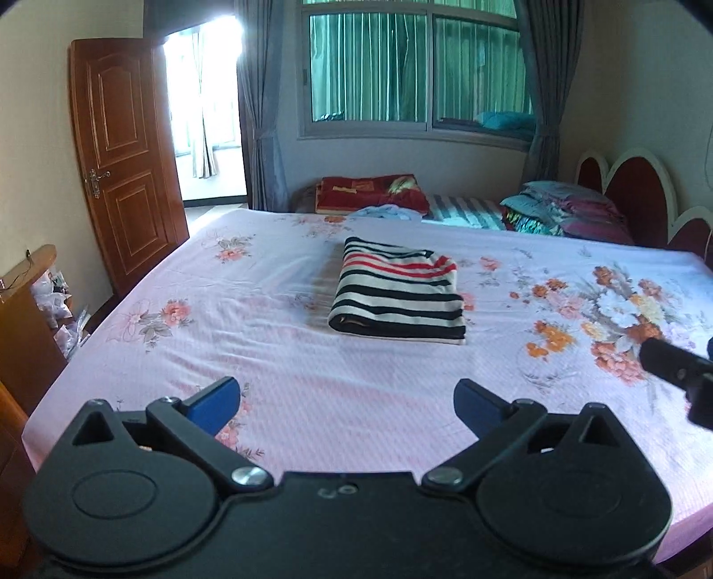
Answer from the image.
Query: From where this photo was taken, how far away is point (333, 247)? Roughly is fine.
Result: about 77 centimeters
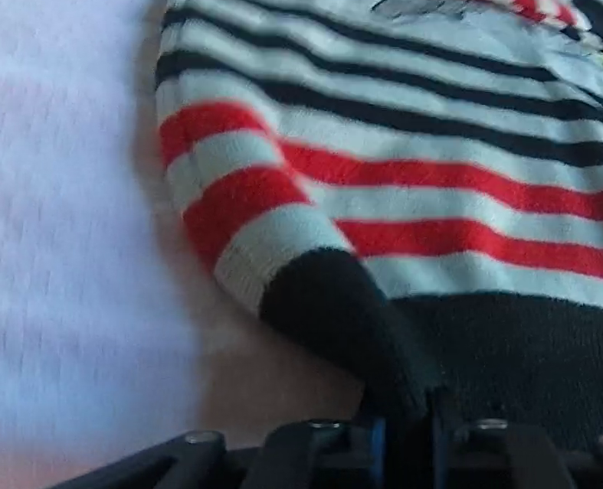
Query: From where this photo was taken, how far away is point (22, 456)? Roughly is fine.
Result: about 12 centimeters
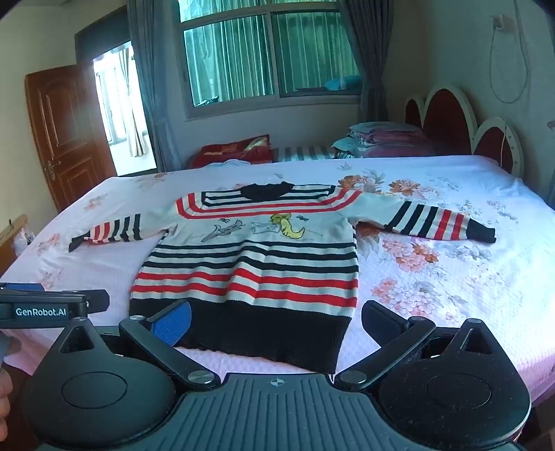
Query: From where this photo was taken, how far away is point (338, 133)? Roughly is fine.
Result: about 214 centimeters
